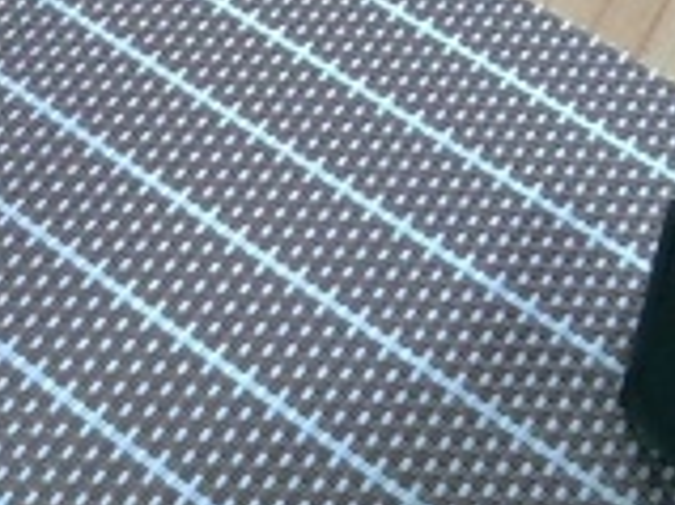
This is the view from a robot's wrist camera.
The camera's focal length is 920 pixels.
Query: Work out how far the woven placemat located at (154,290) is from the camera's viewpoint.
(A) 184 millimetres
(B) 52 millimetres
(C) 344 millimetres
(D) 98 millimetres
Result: (D)
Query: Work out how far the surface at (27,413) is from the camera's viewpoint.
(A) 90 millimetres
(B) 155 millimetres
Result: (A)
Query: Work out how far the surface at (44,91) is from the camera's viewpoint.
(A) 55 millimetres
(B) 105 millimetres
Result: (B)
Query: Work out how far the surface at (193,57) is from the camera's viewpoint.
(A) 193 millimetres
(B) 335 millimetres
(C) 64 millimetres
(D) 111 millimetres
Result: (D)
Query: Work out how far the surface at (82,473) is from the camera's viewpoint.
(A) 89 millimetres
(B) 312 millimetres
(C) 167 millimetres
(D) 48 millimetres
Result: (A)
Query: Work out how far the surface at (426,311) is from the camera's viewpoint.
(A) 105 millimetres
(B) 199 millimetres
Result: (A)
